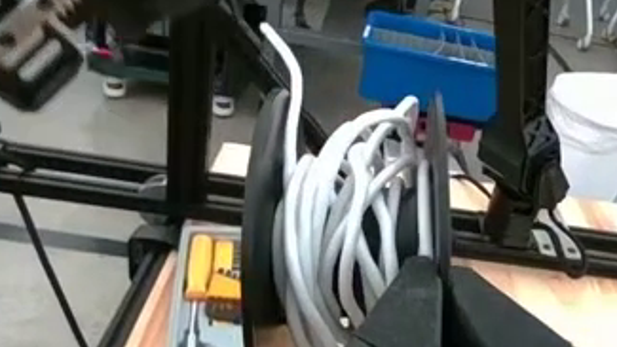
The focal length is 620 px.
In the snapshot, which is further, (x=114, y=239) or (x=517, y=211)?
(x=114, y=239)

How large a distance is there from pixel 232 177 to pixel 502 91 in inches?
12.60

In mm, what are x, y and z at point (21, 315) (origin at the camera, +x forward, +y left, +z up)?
(1548, 676, -341)

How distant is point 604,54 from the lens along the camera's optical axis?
4090 millimetres

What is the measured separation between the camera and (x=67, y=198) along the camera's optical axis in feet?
2.254

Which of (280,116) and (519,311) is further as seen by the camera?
(280,116)

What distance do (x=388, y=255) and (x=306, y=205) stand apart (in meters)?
0.018

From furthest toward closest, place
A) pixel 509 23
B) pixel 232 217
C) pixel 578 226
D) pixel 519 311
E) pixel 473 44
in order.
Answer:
pixel 473 44
pixel 578 226
pixel 232 217
pixel 509 23
pixel 519 311

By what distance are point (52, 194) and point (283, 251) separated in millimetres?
630

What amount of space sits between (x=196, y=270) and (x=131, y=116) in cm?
200.4

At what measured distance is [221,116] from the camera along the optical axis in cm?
249.8

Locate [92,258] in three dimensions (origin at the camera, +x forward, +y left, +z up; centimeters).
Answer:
(175.0, 58.1, -23.4)

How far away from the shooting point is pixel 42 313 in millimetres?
1559

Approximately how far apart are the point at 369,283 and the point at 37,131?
2.378 meters

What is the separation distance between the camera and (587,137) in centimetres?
163.1

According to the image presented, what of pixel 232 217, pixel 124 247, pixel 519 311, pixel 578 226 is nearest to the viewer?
pixel 519 311

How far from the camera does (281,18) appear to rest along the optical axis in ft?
8.124

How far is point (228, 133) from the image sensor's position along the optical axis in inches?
94.02

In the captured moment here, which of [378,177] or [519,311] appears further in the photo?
[378,177]

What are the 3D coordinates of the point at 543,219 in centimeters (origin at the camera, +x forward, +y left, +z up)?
(68.1, -27.2, -5.3)

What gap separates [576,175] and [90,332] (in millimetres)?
1363

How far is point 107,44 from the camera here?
8.474 feet

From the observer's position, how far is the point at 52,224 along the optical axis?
1855 millimetres
